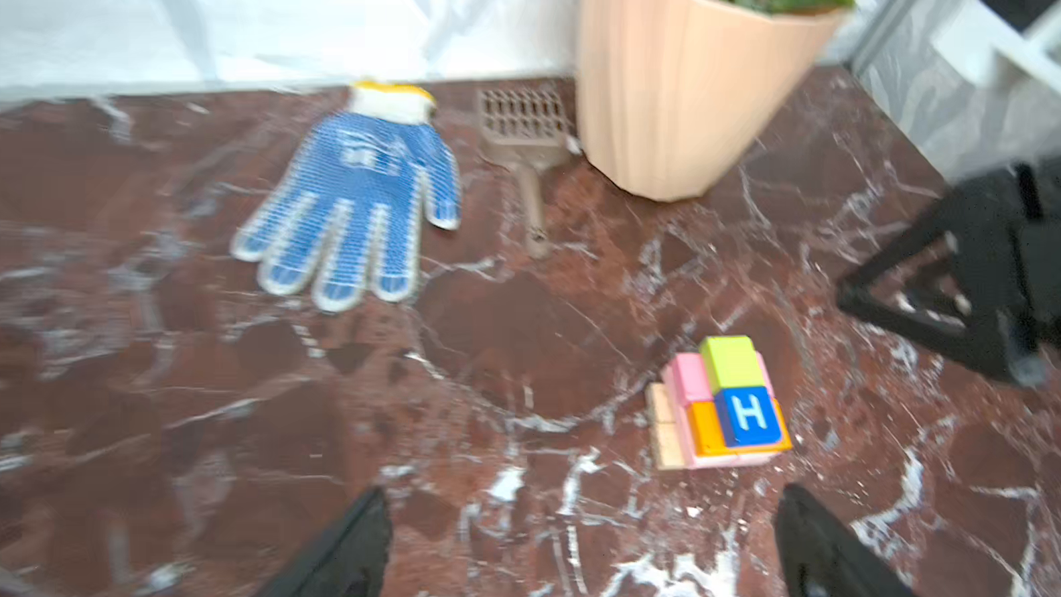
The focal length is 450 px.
Prompt: An arm moving in from the image's left side grabs the first object it reaches horizontally. Which is it, the blue cube at (747,411) or the blue dotted glove?
Response: the blue dotted glove

Prompt: Which way would a fan aimed from the blue dotted glove at the blue cube at (747,411) push the air, right or left as seen by the camera?
Response: right

